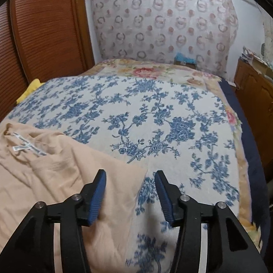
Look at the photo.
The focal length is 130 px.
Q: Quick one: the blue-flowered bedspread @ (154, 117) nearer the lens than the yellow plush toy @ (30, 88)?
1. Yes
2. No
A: 1
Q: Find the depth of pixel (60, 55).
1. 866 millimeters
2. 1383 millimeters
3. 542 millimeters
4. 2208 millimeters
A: 1
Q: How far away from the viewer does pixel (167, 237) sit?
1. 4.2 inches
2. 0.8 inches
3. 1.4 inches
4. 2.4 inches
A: 1
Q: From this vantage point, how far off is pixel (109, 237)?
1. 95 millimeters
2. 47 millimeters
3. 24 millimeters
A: 1
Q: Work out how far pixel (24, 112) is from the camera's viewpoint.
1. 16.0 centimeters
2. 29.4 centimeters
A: 2
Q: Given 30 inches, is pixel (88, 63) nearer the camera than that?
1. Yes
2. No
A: 2
